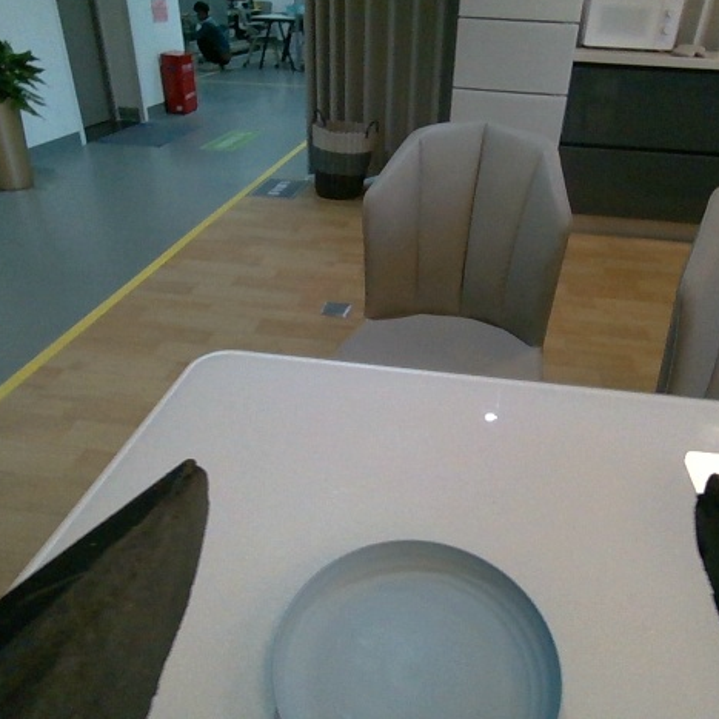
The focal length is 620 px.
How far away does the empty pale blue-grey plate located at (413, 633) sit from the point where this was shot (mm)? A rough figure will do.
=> ~459 mm
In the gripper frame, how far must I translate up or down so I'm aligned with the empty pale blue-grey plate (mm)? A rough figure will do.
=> Down: 339 mm
